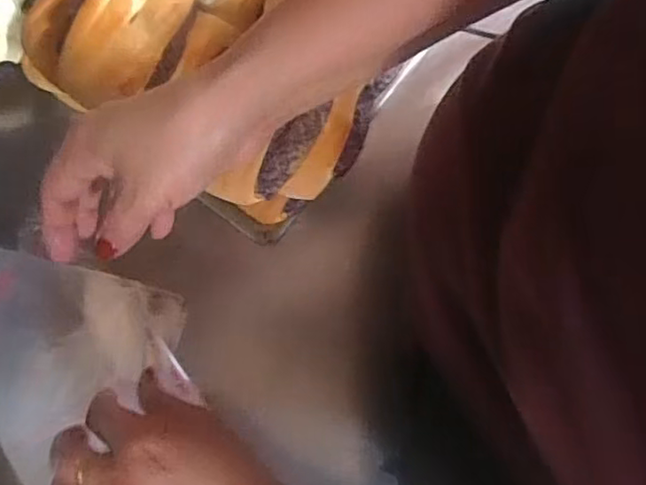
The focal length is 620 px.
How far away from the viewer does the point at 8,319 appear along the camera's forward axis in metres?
0.425

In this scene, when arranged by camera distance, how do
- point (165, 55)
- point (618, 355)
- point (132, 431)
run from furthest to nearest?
point (165, 55) > point (132, 431) > point (618, 355)

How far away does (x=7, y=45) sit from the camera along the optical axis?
41.2cm

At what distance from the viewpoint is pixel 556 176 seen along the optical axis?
0.218m

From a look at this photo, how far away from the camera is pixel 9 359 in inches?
16.60

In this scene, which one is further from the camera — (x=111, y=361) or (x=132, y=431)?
(x=111, y=361)

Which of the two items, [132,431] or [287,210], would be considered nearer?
[132,431]

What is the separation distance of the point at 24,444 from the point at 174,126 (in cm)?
28.1

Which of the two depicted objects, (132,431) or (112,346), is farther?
(112,346)

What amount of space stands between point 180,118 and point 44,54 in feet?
0.692

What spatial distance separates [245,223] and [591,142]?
10.94 inches

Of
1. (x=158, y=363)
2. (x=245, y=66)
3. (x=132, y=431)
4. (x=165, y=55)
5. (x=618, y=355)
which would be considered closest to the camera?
(x=618, y=355)

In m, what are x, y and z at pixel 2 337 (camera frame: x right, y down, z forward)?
(-0.228, 0.067, 0.423)

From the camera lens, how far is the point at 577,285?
0.205 metres

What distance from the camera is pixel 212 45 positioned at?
16.93 inches

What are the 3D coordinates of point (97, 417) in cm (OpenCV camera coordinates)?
(-14.0, 10.7, 37.7)

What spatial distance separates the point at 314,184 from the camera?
0.414 meters

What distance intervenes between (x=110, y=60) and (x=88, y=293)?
168mm

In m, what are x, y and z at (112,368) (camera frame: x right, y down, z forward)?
(-0.148, 0.088, 0.427)

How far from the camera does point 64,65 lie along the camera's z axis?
14.38 inches

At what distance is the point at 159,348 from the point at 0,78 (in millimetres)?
231

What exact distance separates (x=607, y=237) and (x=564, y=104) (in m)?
0.050

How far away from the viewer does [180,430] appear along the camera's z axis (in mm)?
352
